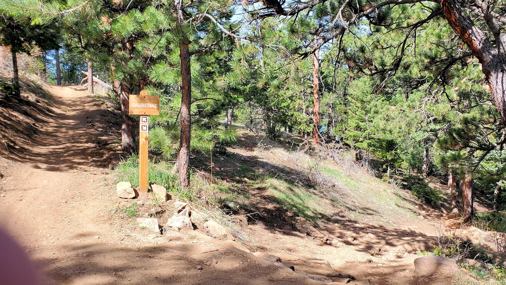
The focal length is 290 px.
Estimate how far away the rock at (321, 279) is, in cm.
385.9
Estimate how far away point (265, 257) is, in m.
4.14
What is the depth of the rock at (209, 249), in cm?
395.7
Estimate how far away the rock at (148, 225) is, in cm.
439.1
